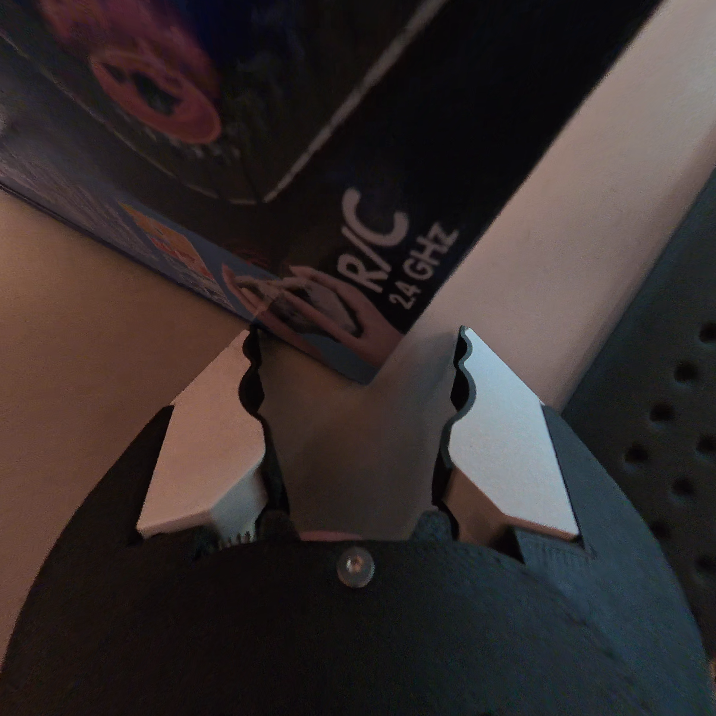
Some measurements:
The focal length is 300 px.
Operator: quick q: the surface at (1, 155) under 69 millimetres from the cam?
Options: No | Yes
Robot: No
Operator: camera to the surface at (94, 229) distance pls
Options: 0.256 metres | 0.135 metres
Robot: 0.135 metres
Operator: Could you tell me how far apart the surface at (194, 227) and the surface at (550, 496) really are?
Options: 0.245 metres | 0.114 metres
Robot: 0.114 metres
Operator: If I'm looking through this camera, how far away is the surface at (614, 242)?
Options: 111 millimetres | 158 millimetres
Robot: 158 millimetres
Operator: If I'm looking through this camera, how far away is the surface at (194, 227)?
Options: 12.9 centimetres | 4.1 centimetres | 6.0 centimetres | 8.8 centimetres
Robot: 8.8 centimetres
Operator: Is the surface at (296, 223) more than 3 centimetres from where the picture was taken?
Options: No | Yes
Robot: Yes
